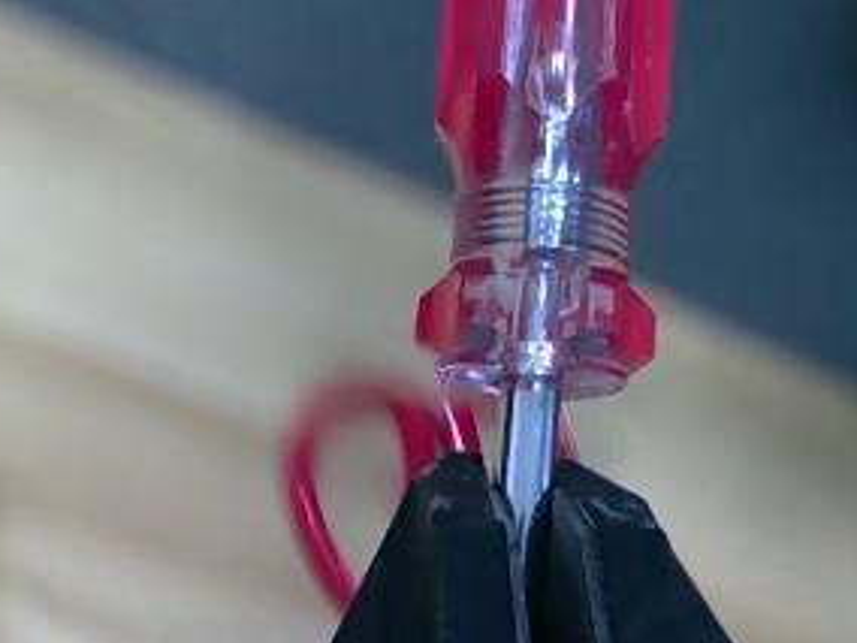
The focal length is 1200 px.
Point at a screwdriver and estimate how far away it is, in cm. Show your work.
Location: (550, 161)
Endpoints: (439, 96), (668, 109)
Size in pixels = sqrt((668 - 439)**2 + (109 - 96)**2) = 229 px
True size ~ 2.3 cm
Depth = focal length * true size / size in pixels = 1200 * 2.3 / 229 = 12.1 cm
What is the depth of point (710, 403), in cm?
37.5
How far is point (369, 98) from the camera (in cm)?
34.4
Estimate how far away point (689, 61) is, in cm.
32.5
